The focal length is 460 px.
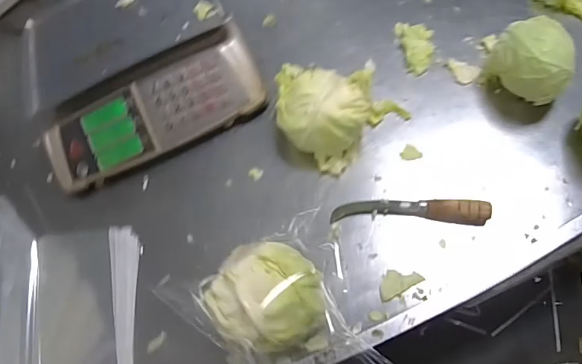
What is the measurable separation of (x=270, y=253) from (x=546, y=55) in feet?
1.420

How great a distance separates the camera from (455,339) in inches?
47.37

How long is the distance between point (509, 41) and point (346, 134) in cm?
26.4

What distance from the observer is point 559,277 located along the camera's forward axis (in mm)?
1211

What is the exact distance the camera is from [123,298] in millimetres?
573

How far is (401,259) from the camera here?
0.542 meters

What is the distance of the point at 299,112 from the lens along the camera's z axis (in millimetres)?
557

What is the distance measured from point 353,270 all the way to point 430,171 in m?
0.168

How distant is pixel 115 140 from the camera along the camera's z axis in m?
0.628

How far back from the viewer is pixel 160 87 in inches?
24.58

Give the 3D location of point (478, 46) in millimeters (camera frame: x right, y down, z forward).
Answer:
(295, -218, 656)

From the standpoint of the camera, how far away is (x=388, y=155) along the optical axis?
60.5 cm

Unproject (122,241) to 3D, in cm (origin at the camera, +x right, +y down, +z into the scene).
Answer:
(-23.6, 8.1, 60.9)

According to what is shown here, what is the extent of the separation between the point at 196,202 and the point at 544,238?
0.470m

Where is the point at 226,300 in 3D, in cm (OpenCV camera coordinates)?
(-6.6, 12.1, 45.4)

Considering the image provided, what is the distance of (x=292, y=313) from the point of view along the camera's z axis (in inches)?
17.23
